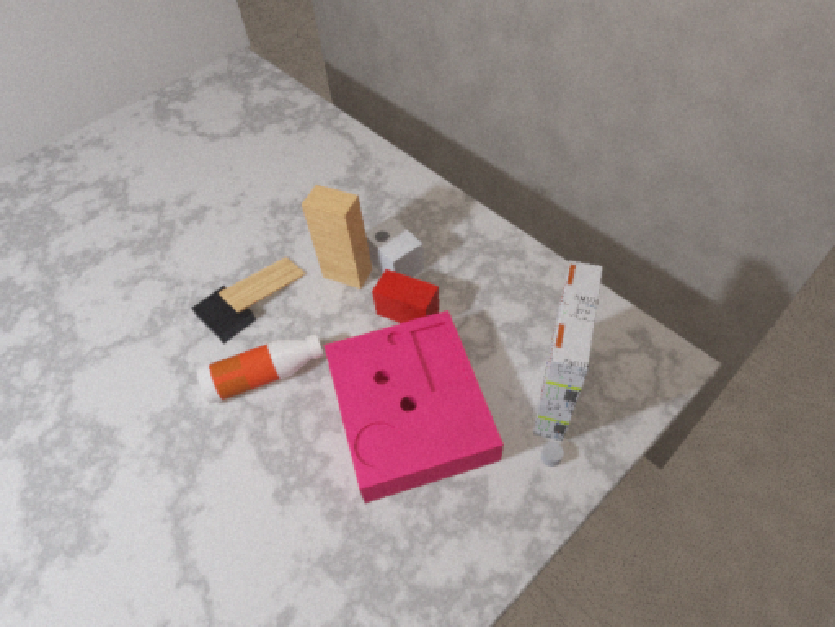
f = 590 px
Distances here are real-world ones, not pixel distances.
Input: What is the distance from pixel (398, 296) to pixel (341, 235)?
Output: 11 cm
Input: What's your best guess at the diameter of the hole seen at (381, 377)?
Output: 2 cm
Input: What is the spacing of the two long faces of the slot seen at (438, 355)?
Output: 5 cm
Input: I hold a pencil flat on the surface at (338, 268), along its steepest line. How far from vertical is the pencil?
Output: 0°
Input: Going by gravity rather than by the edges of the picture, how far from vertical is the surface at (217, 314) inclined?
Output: 90°
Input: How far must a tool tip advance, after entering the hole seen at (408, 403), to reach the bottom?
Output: 3 cm
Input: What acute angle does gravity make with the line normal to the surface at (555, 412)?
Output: 90°
